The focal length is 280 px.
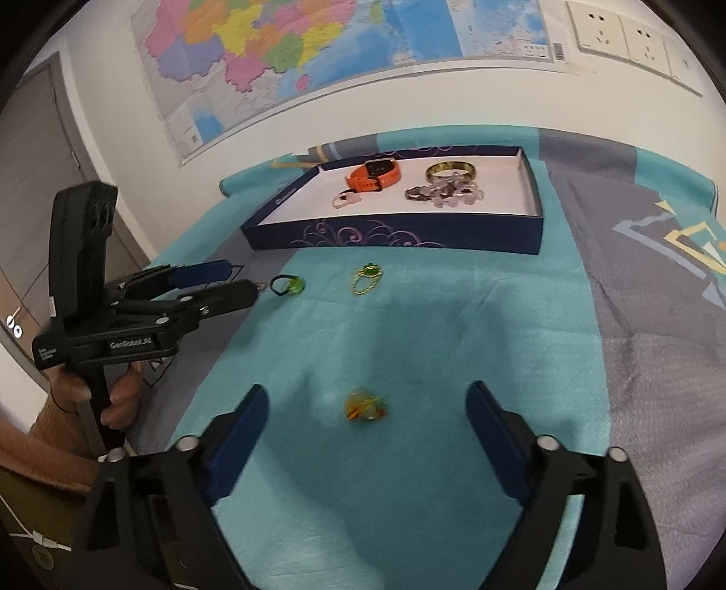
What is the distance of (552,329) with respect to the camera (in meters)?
0.131

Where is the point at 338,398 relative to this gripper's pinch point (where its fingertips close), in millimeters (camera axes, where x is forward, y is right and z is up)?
(15, -16, -9)

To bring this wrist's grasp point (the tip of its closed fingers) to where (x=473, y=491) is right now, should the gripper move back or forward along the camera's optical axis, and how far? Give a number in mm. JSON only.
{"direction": "back", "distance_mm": 37}

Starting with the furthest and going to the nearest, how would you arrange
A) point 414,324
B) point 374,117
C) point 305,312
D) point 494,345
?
point 374,117, point 305,312, point 414,324, point 494,345

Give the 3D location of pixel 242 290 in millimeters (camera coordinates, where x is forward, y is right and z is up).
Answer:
(166, -78, 15)

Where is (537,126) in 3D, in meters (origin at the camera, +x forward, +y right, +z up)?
(0.278, 0.250, 0.271)

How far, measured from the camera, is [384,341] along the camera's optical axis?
0.162 m

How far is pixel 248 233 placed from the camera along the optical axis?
0.281 m

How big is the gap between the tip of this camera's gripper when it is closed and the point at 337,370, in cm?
3.3

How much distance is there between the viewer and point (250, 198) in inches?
18.94

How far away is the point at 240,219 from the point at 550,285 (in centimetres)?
43.0

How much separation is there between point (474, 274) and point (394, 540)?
163mm

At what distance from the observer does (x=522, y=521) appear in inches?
1.58

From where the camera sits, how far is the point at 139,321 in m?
0.111

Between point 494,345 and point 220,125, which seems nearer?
point 494,345

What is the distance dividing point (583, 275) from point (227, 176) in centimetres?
74.9

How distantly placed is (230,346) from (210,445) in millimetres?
145

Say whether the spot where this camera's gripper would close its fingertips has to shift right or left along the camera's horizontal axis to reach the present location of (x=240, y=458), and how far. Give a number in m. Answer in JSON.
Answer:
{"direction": "left", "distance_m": 0.042}

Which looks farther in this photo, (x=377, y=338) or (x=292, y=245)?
(x=292, y=245)

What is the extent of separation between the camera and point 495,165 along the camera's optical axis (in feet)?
0.925

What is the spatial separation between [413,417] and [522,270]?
12.3cm

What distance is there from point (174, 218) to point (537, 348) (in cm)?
116.5

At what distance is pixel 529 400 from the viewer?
0.364 ft

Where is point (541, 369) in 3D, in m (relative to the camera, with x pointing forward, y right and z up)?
(0.119, 0.089, -0.029)

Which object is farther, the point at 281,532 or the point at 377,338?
the point at 377,338

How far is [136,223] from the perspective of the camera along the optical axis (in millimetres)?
1017

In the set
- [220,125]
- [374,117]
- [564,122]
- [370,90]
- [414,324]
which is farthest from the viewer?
[220,125]
